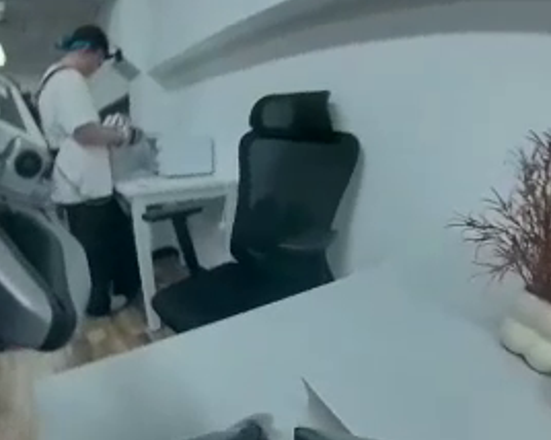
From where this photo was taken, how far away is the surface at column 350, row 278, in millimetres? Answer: 499 millimetres.
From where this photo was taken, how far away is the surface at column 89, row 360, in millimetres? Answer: 1282 millimetres.
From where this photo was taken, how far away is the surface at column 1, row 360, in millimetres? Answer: 1216 millimetres.
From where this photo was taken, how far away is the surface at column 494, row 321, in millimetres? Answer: 382 millimetres.
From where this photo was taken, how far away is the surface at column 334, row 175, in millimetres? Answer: 1072 millimetres.
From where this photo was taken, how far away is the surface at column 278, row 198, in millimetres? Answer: 1207 millimetres.
